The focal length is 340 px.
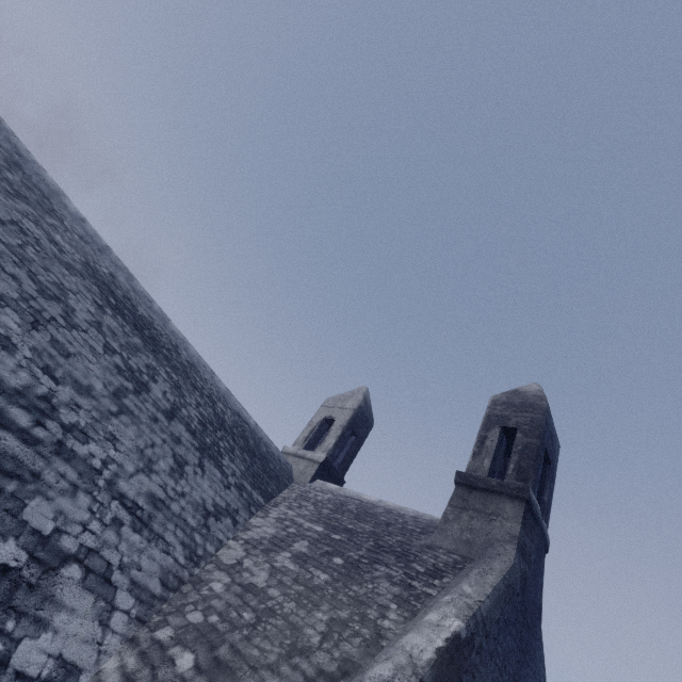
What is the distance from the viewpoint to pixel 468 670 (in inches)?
140

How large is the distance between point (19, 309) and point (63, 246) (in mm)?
2172

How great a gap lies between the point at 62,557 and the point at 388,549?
4444 millimetres

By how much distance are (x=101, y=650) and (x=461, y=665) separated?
3475 mm

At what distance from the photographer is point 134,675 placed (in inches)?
120

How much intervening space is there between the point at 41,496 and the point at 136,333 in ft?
12.1

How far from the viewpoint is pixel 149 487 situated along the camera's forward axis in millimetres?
4719

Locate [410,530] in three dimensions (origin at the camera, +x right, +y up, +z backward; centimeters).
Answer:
(134, -363, -654)

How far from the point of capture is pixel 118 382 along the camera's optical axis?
5.25 meters

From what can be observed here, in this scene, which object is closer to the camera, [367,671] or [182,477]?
[367,671]

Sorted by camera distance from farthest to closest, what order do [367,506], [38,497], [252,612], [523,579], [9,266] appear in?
[367,506]
[523,579]
[9,266]
[252,612]
[38,497]

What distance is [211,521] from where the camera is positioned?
18.2ft

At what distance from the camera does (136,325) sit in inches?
263

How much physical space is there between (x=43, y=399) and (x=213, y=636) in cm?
323

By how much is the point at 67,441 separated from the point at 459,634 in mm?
4822

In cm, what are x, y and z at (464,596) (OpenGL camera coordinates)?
(151, -314, -420)

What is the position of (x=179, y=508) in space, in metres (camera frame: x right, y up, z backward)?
(-2.38, -2.48, -5.03)

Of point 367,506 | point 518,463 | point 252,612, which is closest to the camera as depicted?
point 252,612

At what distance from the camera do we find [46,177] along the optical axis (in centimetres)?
639

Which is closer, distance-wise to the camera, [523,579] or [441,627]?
[441,627]

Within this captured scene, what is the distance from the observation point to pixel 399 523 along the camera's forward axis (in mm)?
6848

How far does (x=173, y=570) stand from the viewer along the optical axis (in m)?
4.37

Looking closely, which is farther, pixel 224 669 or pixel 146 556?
pixel 146 556
